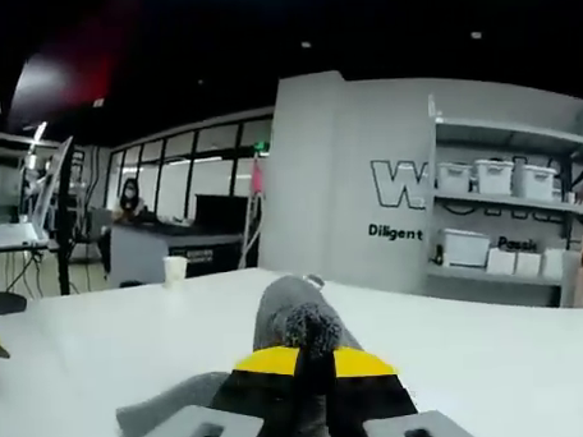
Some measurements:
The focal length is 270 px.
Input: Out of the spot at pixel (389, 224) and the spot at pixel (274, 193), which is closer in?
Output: the spot at pixel (389, 224)
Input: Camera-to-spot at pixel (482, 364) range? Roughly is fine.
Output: 35 centimetres
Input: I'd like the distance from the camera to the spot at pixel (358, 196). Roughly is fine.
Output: 263 centimetres
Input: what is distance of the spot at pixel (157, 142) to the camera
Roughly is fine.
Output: 504 centimetres
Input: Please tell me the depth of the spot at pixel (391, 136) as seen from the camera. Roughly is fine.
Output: 250 centimetres
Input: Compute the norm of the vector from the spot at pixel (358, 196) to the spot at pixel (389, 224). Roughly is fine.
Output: 42 centimetres
